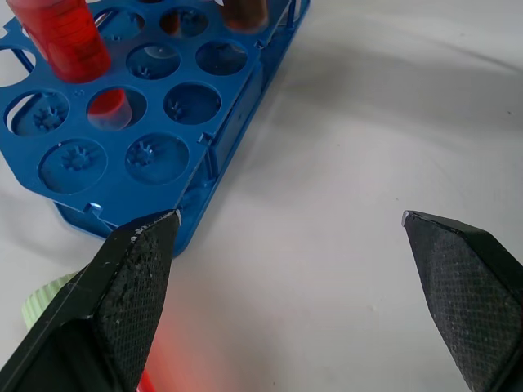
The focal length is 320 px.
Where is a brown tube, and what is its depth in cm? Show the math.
Location: (243, 15)
Opposite edges: (222, 16), (267, 16)
Span in pixels = 267 - 222 = 45 px
True span: about 2.5 cm
Distance from the camera = focal length * true span / span in pixels = 320 * 2.5 / 45 = 17.8 cm
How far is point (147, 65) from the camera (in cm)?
18.8
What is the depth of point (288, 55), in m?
0.241
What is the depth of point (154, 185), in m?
0.139
